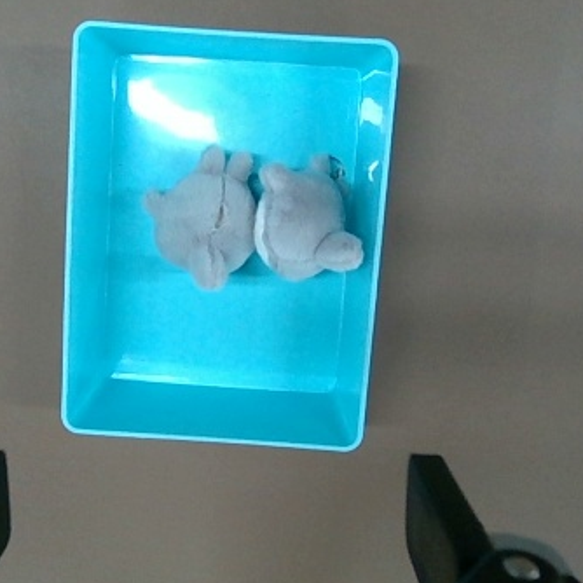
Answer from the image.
Q: how far are the fingertips from the grey plush toy at (203, 217)?
Options: 203 mm | 105 mm | 392 mm
392 mm
